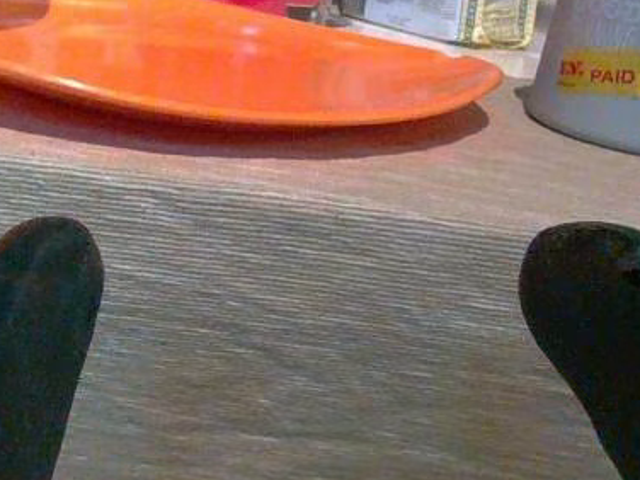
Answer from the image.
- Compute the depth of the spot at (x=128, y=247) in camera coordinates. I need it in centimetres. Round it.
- Roughly 17 centimetres
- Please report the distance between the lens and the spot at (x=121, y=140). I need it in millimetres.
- Roughly 182 millimetres
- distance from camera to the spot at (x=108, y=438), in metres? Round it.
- Roughly 0.21 metres
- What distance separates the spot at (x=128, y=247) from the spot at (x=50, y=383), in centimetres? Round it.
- Roughly 10 centimetres
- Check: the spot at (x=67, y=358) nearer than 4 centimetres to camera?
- No
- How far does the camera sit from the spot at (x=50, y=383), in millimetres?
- Roughly 78 millimetres
